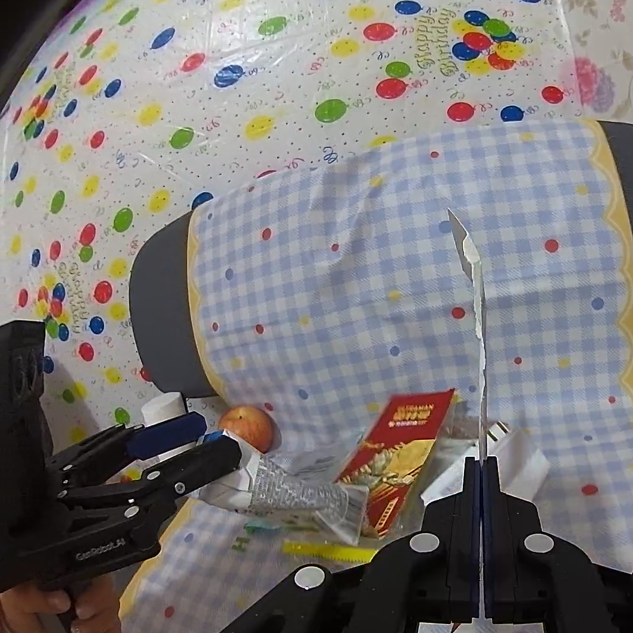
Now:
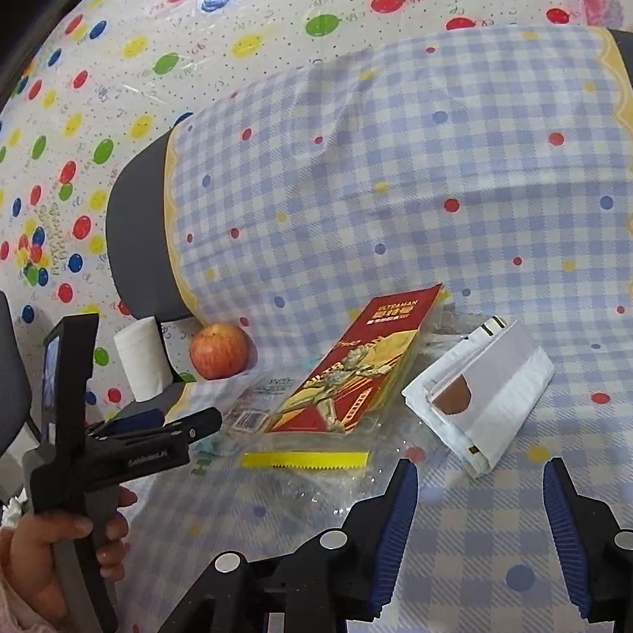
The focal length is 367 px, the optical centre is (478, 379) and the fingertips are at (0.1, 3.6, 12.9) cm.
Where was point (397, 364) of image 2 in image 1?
[418, 474]
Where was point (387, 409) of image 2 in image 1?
[411, 512]
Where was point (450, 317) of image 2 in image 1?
[459, 420]
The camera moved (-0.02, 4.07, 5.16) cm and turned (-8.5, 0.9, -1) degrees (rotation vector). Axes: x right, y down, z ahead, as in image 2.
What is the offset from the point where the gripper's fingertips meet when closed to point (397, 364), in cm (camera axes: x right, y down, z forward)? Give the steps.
In image 1: (418, 474)
Lens distortion: small
Without the rotation = (418, 474) rotated by (8.5, -0.9, 1) degrees = (413, 417)
Parallax in y = 417 - 364 = 53 px
Pixels from centre = 417 - 379 = 38 px
Depth = (focal length * move down - pixels from centre * move ahead) / parallax = (367 * 4.07 - 38 * 5.16) / 53 = (1493.69 - 196.08) / 53 = 1297.61 / 53 = 24.5 cm
Right of the camera = (x - centre x) * depth / focal length = (397 - 478) * 24.5 / 367 = -5.4 cm
Down from the camera = (y - centre y) * depth / focal length = (364 - 379) * 24.5 / 367 = -1.0 cm
Offset = (right, down, depth) - fingertips = (-5.4, -1.0, 24.5) - (0.1, 3.6, 12.9) = (-5.5, -4.6, 11.6) cm
Between the fingers? no
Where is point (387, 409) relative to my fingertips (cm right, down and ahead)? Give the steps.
In image 1: (411, 512)
Lens distortion: too large to triangulate
Estimated depth: about 22.5 cm
Right of the camera = (x - centre x) * depth / focal length = (387 - 478) * 22.5 / 367 = -5.6 cm
Down from the camera = (y - centre y) * depth / focal length = (409 - 379) * 22.5 / 367 = 1.8 cm
Offset = (right, down, depth) - fingertips = (-5.6, 1.8, 22.5) - (0.1, 3.6, 12.9) = (-5.7, -1.8, 9.6) cm
Between the fingers? no
